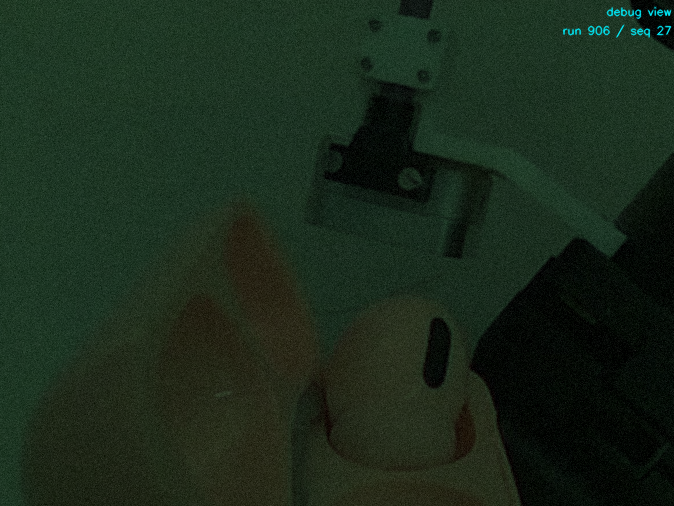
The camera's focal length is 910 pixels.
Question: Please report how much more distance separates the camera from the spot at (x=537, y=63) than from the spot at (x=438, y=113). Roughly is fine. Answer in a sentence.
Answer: The difference in camera distance, the spot at (x=537, y=63) minus the spot at (x=438, y=113), is 11 inches.

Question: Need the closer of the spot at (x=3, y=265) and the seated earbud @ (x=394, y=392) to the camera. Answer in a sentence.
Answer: Between the spot at (x=3, y=265) and the seated earbud @ (x=394, y=392), the one that comes first in depth is the seated earbud @ (x=394, y=392).

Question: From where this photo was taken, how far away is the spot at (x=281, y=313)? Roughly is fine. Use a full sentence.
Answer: The distance from the camera to the spot at (x=281, y=313) comes out to 4 inches.

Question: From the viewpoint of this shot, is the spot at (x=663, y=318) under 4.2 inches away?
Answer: nope

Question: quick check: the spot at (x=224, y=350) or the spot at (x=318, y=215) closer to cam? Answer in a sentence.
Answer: For the spot at (x=224, y=350) versus the spot at (x=318, y=215), closer to the camera is the spot at (x=224, y=350).

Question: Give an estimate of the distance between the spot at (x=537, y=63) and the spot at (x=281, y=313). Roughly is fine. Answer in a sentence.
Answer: As the crow flies, the spot at (x=537, y=63) to the spot at (x=281, y=313) is 16 inches.

